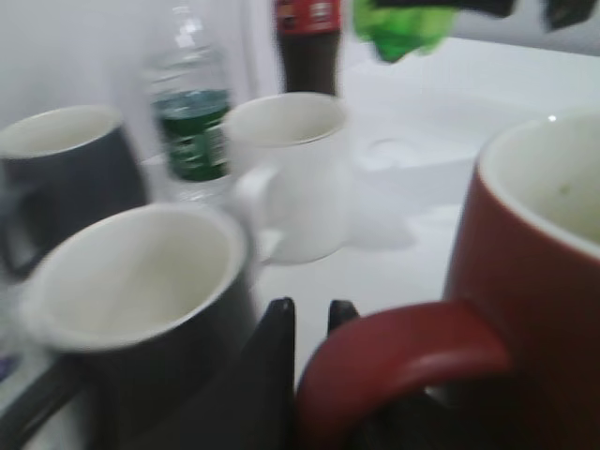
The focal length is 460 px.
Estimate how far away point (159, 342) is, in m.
0.155
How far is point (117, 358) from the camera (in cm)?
15.2
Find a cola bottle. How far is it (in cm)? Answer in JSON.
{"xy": [308, 42], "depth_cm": 37.7}
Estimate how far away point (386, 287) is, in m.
0.282
